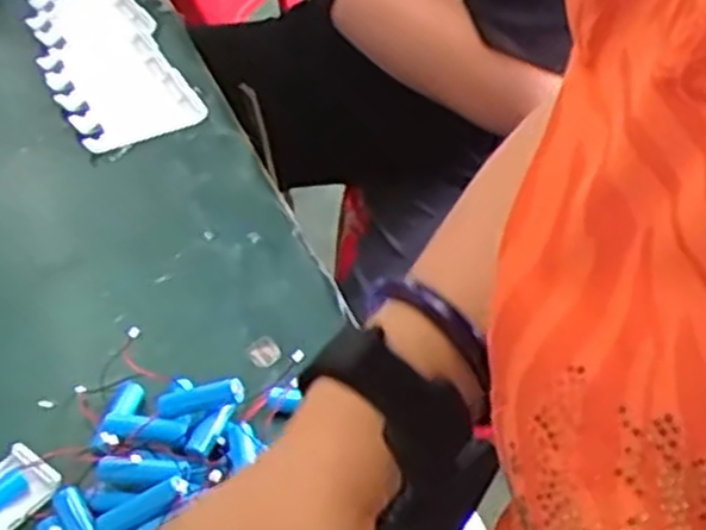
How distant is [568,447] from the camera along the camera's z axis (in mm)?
207

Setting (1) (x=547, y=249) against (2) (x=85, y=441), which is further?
(2) (x=85, y=441)

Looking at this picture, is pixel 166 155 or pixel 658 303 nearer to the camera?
pixel 658 303

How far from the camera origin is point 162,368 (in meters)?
0.555

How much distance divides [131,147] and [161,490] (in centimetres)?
35.5

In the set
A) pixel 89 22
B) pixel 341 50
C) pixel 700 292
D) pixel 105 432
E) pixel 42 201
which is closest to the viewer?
pixel 700 292

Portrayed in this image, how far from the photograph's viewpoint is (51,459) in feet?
1.678

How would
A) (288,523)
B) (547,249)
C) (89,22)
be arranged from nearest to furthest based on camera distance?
(547,249) < (288,523) < (89,22)

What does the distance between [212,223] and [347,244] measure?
601mm

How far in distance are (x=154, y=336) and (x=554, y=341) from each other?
394mm

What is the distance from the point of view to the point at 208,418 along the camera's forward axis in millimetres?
511

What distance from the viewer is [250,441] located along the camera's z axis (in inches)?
19.95

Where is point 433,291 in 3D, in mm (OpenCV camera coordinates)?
(31, 10, 342)

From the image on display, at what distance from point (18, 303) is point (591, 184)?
1.615 ft

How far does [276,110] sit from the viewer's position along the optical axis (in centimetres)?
110.3

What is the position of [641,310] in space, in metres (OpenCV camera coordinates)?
(0.065, 0.010, 0.203)

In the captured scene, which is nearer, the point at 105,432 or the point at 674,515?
the point at 674,515

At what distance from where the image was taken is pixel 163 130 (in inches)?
29.87

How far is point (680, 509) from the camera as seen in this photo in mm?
186

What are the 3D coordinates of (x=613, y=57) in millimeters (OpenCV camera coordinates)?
(68, -54, 234)

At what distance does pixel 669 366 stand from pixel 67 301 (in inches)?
19.74

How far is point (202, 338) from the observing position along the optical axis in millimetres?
580

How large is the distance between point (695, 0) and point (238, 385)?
1.200ft
